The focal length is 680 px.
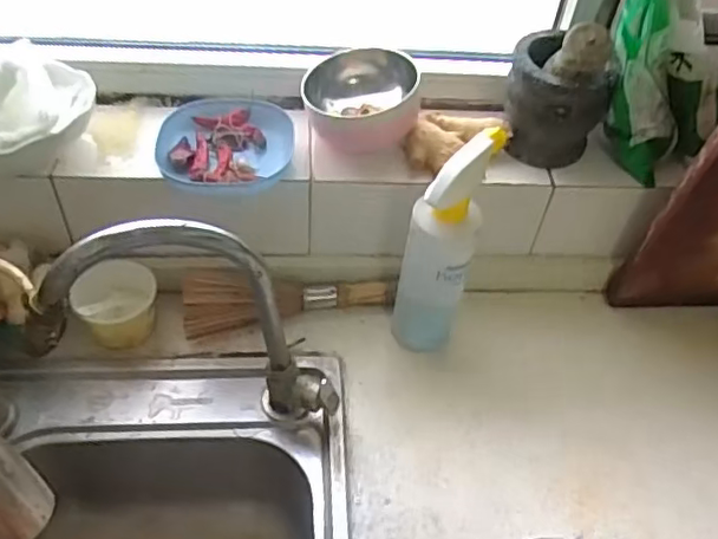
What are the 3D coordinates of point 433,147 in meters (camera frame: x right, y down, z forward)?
(0.077, -0.125, 0.701)

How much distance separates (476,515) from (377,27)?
2.640 feet

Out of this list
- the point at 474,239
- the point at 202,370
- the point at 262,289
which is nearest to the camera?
the point at 262,289

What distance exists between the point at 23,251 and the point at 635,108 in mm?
629

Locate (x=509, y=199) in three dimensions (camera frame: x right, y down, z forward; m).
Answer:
(0.167, -0.078, 0.760)

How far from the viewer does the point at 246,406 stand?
688 millimetres

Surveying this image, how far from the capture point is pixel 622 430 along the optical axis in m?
0.705

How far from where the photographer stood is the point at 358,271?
761mm

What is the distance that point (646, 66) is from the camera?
27.00 inches

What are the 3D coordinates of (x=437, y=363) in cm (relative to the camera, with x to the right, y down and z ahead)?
(8.5, 10.2, 74.0)

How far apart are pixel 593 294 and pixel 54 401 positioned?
0.614m

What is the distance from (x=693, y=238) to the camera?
69.7 cm

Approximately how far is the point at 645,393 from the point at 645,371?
0.094 ft

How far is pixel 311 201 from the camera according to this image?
712 millimetres

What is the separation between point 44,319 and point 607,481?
52.2 centimetres

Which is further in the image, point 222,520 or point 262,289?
point 222,520

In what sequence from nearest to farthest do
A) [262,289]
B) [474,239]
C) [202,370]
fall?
[262,289] → [474,239] → [202,370]

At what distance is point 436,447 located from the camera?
67.1 cm

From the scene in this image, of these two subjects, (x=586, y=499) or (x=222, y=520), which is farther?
(x=222, y=520)

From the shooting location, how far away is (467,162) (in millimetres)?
581

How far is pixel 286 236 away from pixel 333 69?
0.599 ft

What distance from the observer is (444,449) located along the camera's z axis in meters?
0.669

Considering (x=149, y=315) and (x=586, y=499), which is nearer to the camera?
(x=586, y=499)
